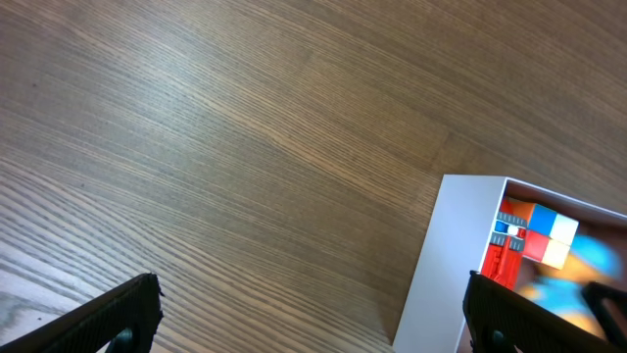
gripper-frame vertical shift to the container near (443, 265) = 125 millimeters down
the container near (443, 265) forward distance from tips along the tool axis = 151 millimeters
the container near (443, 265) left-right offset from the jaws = 117 millimeters to the right
